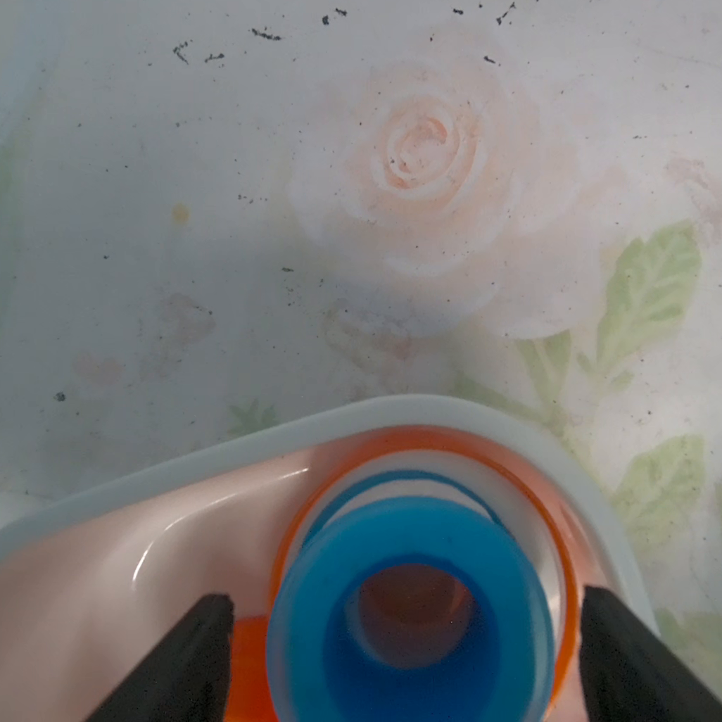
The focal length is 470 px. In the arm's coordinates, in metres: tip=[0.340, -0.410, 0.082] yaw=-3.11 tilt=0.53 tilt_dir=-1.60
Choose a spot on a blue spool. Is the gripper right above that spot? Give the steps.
Blue spool: pixel (402, 529)
Going straight down, the gripper lands at: (397, 500)
Error right in the picture ≈ -0.001 m
Error up in the picture ≈ 0.012 m (as if seen from straight overhead; perspective puts the point's pixel below the landing spot)
Picture right, in the arm's axes = (cos(yaw), sin(yaw)) = (cos(-3.11), sin(-3.11)) = (-1.000, -0.032)
Picture up, in the arm's axes = (-sin(yaw), cos(yaw)) = (0.032, -1.000)
Move = error right * picture right + error up * picture up = -0.001 * (-1.000, -0.032) + 0.012 * (0.032, -1.000) = (0.001, -0.012) m
Target = tip + move = (0.340, -0.410) + (0.001, -0.012) = (0.341, -0.422) m
Length of the move = sqrt(0.001^2 + (-0.012)^2) = 0.012 m
Lined up (within 0.02 m)? 0.012 < 0.02, so yes
